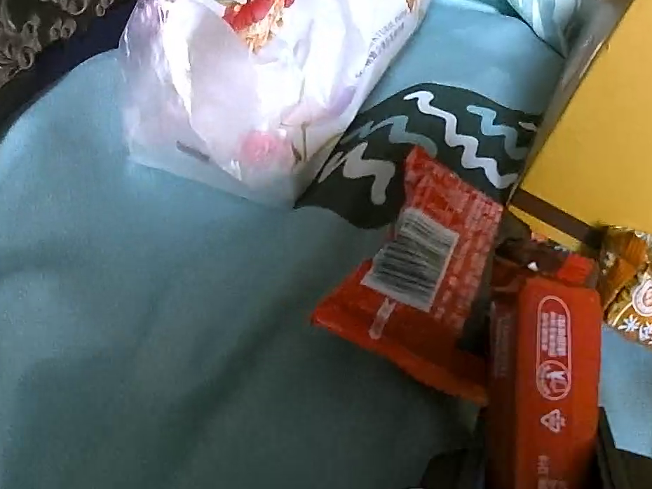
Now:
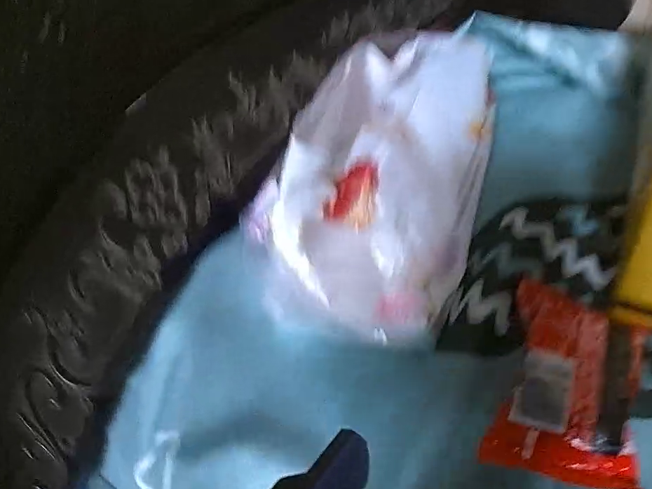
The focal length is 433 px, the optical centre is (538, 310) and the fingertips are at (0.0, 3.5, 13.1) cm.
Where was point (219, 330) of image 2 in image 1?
[70, 144]
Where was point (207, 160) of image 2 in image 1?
out of view
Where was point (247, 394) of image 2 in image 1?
[75, 219]
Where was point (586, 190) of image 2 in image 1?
[500, 101]
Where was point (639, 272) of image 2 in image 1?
[551, 163]
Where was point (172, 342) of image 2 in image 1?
[19, 144]
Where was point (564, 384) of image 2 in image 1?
[439, 254]
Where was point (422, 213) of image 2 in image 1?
[325, 50]
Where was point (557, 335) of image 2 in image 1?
[441, 202]
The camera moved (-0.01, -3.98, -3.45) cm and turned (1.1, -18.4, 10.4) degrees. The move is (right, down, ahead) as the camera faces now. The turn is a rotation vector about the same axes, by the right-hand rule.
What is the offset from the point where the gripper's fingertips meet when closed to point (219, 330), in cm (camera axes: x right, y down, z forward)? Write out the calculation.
Same point in image 1: (70, 144)
Lens distortion: too large to triangulate
Depth ≈ 16.6 cm
Right of the camera ≈ -15.3 cm
Down from the camera ≈ 1.0 cm
Offset = (right, down, depth) − fingertips = (-15.3, 1.0, 16.6) − (0.0, 3.5, 13.1) = (-15.3, -2.5, 3.5) cm
Between the fingers? no
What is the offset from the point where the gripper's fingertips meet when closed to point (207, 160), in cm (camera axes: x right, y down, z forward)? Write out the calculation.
Same point in image 1: out of view, so can't triangulate
Depth ≈ 15.5 cm
Right of the camera ≈ -16.1 cm
Down from the camera ≈ -7.3 cm
Offset = (right, down, depth) − fingertips = (-16.1, -7.3, 15.5) − (0.0, 3.5, 13.1) = (-16.1, -10.8, 2.4) cm
Between the fingers? no
